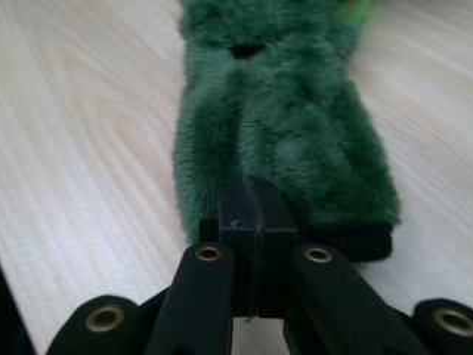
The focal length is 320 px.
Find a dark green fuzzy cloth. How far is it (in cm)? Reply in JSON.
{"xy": [274, 124], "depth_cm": 9.6}
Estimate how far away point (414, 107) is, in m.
0.124
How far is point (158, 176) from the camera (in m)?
0.130
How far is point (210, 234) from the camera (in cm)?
8.2
